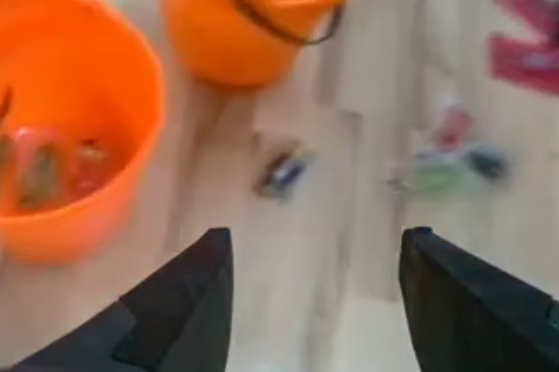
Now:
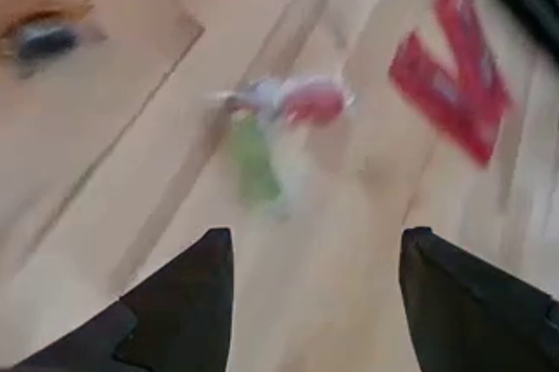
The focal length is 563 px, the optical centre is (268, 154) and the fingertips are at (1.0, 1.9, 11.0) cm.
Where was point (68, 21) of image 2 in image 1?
[293, 156]
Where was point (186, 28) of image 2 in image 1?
[348, 119]
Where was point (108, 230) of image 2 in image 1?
[373, 271]
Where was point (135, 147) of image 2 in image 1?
[362, 214]
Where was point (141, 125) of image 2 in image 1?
[358, 197]
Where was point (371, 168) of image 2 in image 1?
[509, 152]
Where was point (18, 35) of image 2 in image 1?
[273, 179]
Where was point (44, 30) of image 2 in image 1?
[285, 168]
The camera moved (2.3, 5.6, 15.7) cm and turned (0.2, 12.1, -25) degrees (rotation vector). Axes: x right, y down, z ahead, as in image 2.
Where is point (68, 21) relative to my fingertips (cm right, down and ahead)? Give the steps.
Match in image 1: (293, 156)
Lens distortion: small
Without the rotation = (293, 156) rotated by (-0.2, -12.1, 25) degrees = (173, 143)
Disparity in y = 143 - 21 = 122 px
Pixels from centre = 143 - 154 = -11 px
Depth = (focal length * move down - pixels from centre * move ahead) / disparity = (563 * 5.6 - (-11) * 15.7) / 122 = (3152.8 - (-172.7)) / 122 = 3325.5 / 122 = 27.3 cm
Right of the camera = (x - centre x) * depth / focal length = (68 - 268) * 27.3 / 563 = -9.7 cm
Down from the camera = (y - centre y) * depth / focal length = (21 - 154) * 27.3 / 563 = -6.4 cm
Offset = (right, down, depth) - fingertips = (-9.7, -6.4, 27.3) - (1.0, 1.9, 11.0) = (-10.7, -8.3, 16.3) cm
Between the fingers? no
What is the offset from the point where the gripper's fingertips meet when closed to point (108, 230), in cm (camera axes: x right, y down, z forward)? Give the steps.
Match in image 1: (373, 271)
Lens distortion: small
Without the rotation = (373, 271) rotated by (-0.2, -12.1, 25) degrees = (198, 280)
Disparity in x = 198 - 108 = 90 px
Pixels from centre = 198 - 268 = -70 px
Depth = (focal length * move right - pixels from centre * move ahead) / disparity = (563 * 2.3 - (-70) * 15.7) / 90 = (1294.9 - (-1099)) / 90 = 2393.9 / 90 = 26.6 cm
Right of the camera = (x - centre x) * depth / focal length = (108 - 268) * 26.6 / 563 = -7.6 cm
Down from the camera = (y - centre y) * depth / focal length = (230 - 154) * 26.6 / 563 = 3.6 cm
Offset = (right, down, depth) - fingertips = (-7.6, 3.6, 26.6) - (1.0, 1.9, 11.0) = (-8.6, 1.7, 15.6) cm
Between the fingers? no
